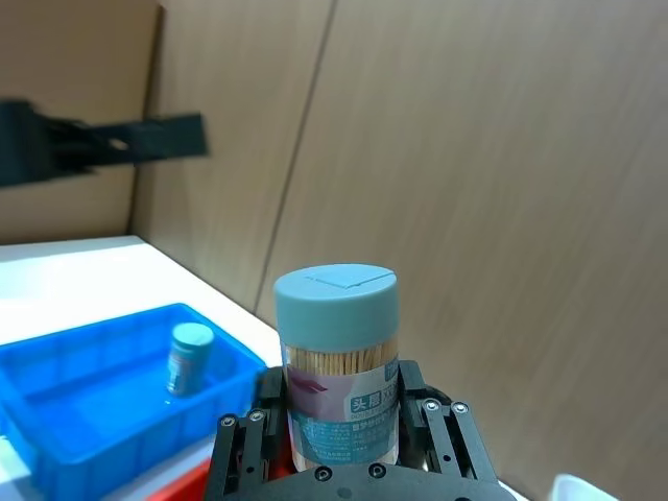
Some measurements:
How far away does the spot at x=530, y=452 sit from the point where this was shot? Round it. ~20 inches
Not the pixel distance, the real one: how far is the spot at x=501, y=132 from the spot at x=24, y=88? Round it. ~28 inches
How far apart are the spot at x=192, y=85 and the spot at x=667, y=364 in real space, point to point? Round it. ~31 inches
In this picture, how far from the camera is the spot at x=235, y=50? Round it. ~27 inches
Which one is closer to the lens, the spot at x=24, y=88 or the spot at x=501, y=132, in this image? The spot at x=501, y=132
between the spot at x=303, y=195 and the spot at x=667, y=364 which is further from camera The spot at x=303, y=195
